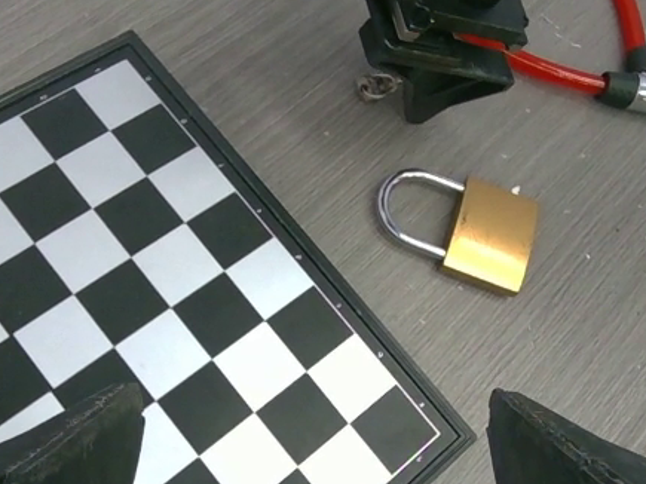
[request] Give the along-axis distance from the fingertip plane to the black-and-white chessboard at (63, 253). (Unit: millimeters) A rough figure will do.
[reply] 164 millimetres
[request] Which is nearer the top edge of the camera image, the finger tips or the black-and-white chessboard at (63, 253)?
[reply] The black-and-white chessboard at (63, 253)
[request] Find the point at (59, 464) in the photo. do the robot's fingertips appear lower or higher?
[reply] Higher
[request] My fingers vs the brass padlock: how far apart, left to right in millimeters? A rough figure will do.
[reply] 104 millimetres right
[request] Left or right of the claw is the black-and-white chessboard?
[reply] Left
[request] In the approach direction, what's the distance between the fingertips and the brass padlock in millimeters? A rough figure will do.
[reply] 201 millimetres
